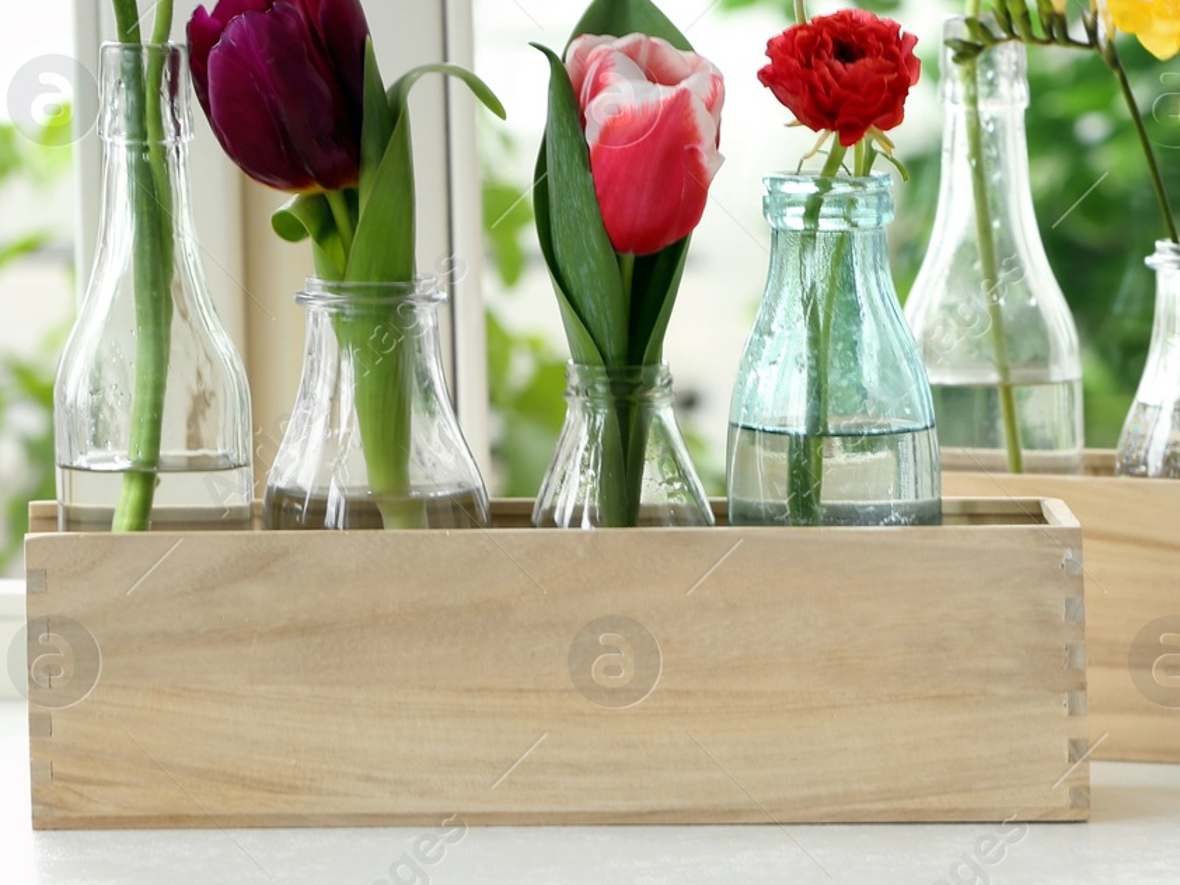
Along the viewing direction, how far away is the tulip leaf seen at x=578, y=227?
999 millimeters
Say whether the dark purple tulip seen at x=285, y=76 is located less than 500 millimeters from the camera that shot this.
no
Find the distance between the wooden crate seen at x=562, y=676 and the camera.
972 millimeters
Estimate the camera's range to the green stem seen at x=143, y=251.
1022 millimeters
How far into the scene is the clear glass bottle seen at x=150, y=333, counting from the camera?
1020 millimeters
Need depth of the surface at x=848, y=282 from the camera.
1005 millimeters
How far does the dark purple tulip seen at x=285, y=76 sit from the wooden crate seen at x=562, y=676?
217 millimeters
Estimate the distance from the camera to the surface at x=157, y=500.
1016 millimeters
